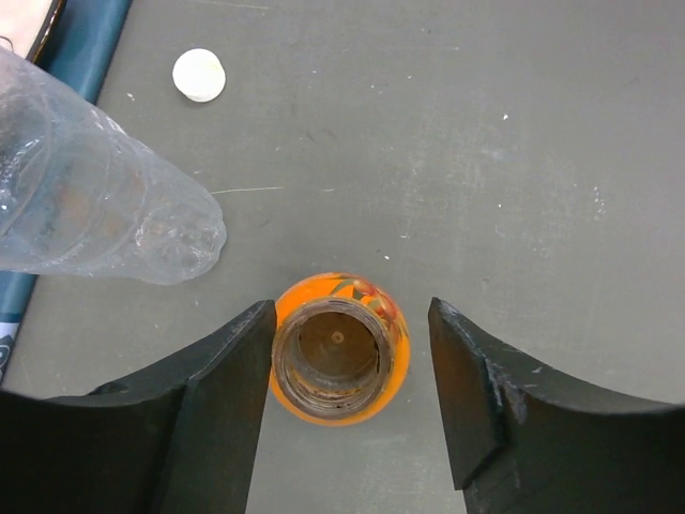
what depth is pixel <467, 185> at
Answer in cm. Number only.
24.9
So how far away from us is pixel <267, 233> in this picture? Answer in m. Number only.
0.254
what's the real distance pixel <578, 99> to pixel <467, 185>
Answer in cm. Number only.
8.6
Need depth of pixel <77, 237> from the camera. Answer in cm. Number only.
13.5
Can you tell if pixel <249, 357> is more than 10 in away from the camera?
nope
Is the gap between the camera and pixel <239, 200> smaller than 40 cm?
yep
